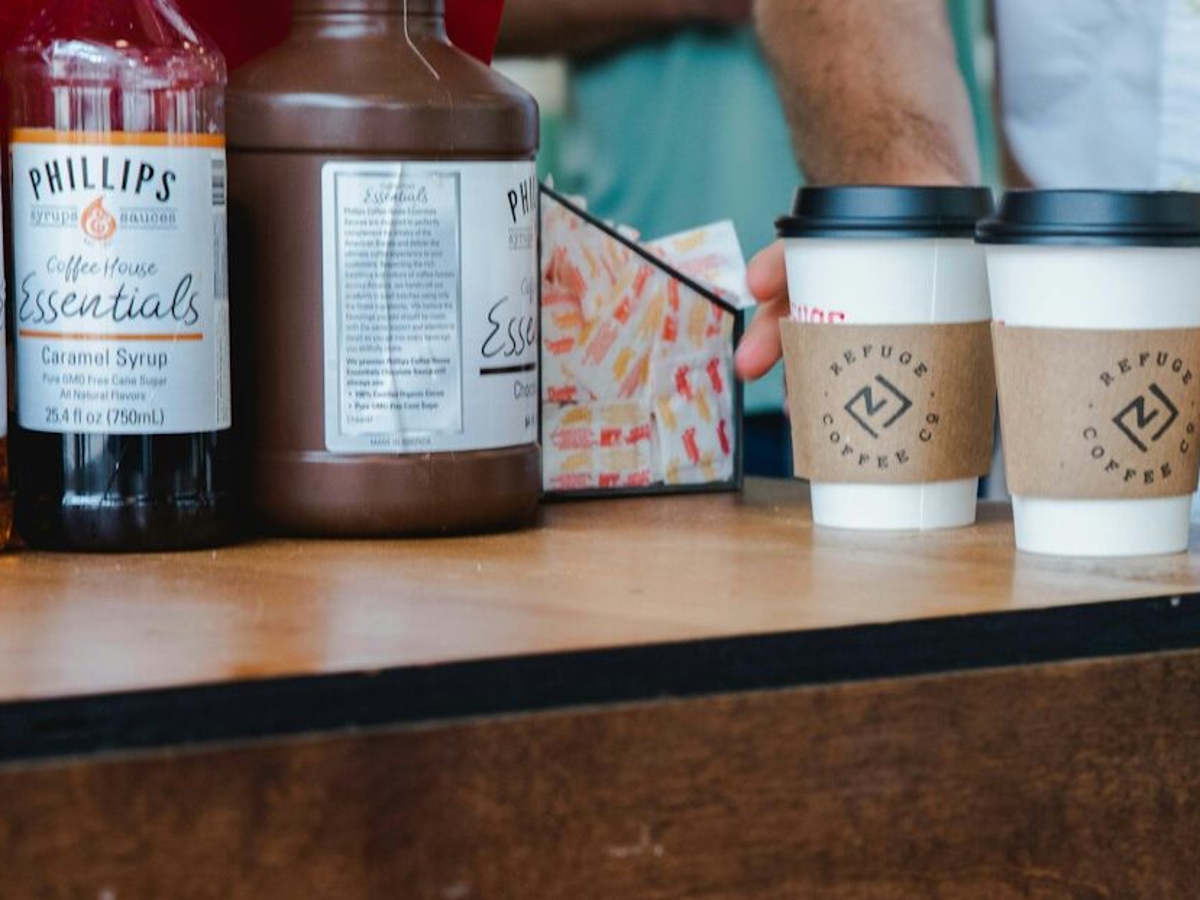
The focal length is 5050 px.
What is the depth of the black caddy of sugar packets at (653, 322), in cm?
200.9
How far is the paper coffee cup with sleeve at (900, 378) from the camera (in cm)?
183.6
